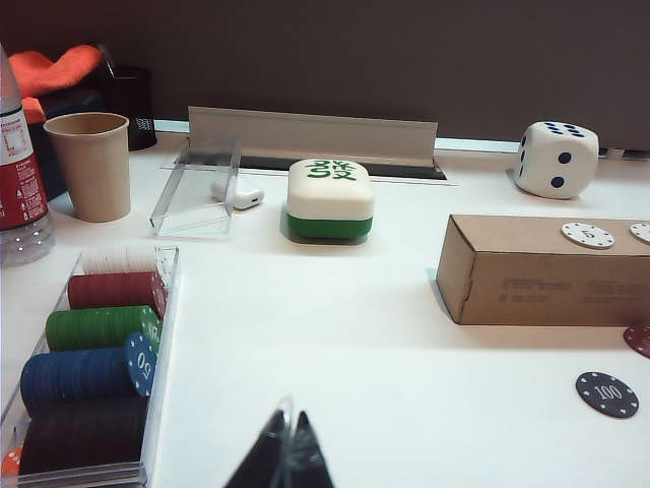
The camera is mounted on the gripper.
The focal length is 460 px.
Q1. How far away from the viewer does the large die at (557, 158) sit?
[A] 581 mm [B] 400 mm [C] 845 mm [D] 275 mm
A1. [A] 581 mm

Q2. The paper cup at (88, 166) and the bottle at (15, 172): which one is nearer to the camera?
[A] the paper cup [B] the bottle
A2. [B] the bottle

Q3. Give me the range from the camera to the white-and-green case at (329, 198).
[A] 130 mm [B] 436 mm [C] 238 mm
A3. [B] 436 mm

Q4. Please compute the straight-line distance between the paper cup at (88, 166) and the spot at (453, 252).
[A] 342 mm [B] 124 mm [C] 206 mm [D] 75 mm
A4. [A] 342 mm

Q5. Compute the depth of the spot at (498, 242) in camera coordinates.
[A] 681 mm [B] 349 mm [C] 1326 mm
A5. [B] 349 mm

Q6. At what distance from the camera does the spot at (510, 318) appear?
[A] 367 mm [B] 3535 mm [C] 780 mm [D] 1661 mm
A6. [A] 367 mm

